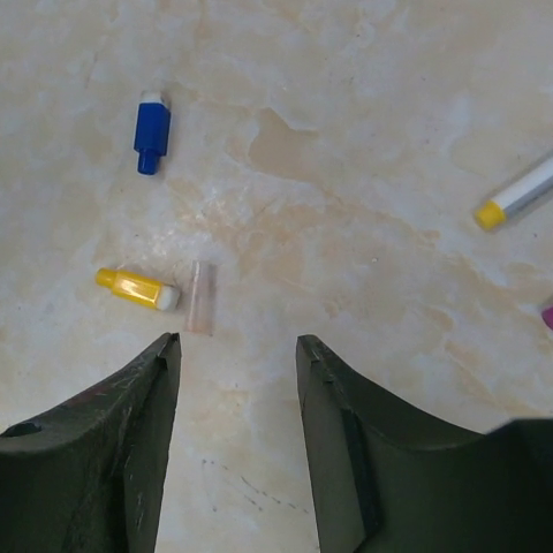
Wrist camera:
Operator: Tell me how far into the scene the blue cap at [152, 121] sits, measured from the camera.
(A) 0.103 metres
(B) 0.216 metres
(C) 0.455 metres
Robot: B
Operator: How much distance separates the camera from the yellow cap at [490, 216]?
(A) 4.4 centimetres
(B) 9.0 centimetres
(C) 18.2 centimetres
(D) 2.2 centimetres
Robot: C
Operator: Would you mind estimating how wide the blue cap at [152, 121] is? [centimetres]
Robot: 1.5 centimetres
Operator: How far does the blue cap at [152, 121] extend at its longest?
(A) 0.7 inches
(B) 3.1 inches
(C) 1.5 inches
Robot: C
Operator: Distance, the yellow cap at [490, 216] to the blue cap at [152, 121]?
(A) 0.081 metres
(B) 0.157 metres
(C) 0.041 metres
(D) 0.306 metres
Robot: B
